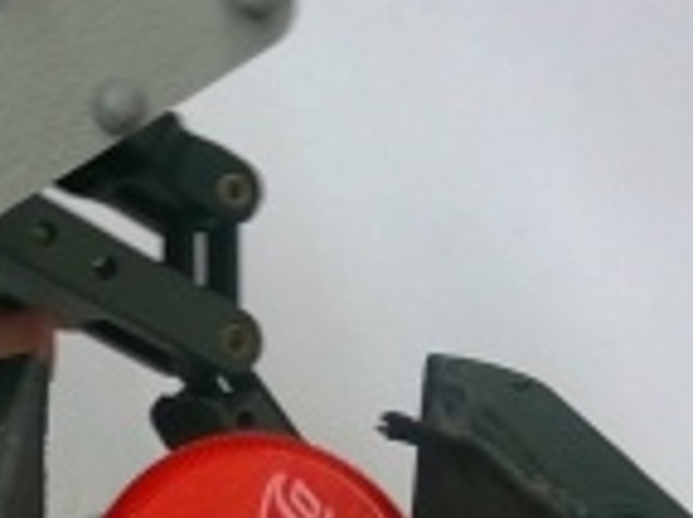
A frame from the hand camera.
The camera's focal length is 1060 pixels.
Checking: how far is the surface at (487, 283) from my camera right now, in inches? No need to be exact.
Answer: Depth: 14 in.
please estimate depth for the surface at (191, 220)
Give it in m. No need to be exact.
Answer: Close to 0.15 m.
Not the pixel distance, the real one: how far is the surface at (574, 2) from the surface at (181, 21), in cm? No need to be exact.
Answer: Close to 38 cm.
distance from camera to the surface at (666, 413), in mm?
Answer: Around 343 mm.
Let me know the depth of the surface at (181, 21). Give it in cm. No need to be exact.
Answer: 8 cm or so.
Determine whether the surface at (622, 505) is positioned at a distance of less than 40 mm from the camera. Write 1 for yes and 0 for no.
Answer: 0
